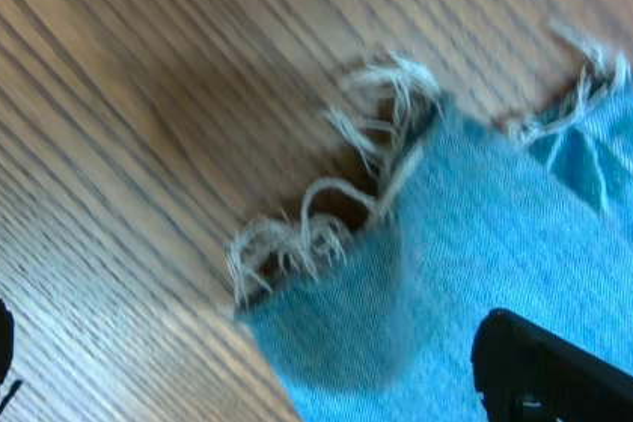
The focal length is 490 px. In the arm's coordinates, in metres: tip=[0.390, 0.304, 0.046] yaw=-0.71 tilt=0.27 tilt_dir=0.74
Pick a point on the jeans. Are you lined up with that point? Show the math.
Jeans: at (558, 222)
Where the gripper would land: (238, 236)
Error right in the image: about 0.095 m
Error up in the image: about 0.004 m
Image right, in the arm's axes = (cos(yaw), sin(yaw)) = (cos(-0.71), sin(-0.71)) = (0.758, -0.652)
Image up, in the arm's axes = (-sin(yaw), cos(yaw)) = (0.652, 0.758)
Move = error right * image right + error up * image up = 0.095 * (0.758, -0.652) + 0.004 * (0.652, 0.758) = (0.075, -0.059) m
Target = tip + move = (0.390, 0.304) + (0.075, -0.059) = (0.465, 0.245) m
Distance to move = sqrt(0.075^2 + (-0.059)^2) = 0.095 m
Lined up (within 0.02 m)? 0.095 >= 0.02, so no
